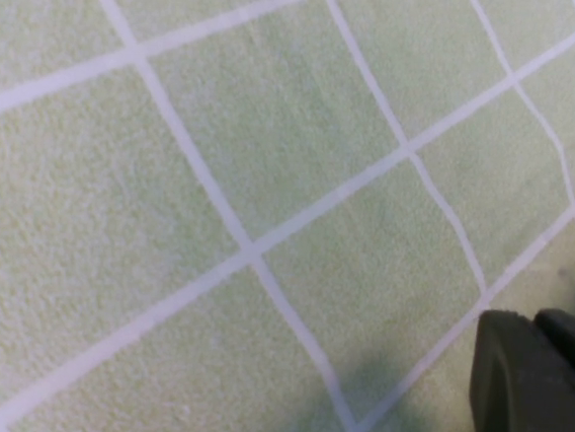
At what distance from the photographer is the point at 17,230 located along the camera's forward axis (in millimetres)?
89

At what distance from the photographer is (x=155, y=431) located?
3.66 inches

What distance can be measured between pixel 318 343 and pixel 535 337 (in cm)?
3.7

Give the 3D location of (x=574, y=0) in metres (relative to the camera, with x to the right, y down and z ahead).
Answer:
(0.086, -0.064, 0.185)

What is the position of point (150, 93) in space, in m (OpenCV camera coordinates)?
(-0.023, -0.021, 0.105)

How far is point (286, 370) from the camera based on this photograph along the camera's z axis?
4.21 inches

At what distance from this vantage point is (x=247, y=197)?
0.110 meters

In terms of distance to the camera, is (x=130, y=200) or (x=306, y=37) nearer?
(x=130, y=200)

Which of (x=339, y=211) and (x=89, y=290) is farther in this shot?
(x=339, y=211)

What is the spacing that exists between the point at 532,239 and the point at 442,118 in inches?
1.54

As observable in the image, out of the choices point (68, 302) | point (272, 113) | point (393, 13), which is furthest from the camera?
point (393, 13)

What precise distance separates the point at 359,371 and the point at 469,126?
6.7 centimetres

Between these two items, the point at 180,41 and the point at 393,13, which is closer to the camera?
the point at 180,41

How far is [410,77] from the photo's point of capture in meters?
0.140

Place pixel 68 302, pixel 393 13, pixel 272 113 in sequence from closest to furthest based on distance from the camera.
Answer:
1. pixel 68 302
2. pixel 272 113
3. pixel 393 13

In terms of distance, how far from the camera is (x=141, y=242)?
9.8cm

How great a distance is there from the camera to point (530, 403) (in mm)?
79

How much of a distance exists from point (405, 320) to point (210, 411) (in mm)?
46

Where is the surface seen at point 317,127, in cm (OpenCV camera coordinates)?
(0.6, -1.8, 12.3)

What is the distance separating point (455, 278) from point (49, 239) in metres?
0.084

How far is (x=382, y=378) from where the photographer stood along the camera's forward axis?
4.65 inches

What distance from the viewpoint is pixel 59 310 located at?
9.0cm

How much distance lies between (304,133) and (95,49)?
4.1 centimetres
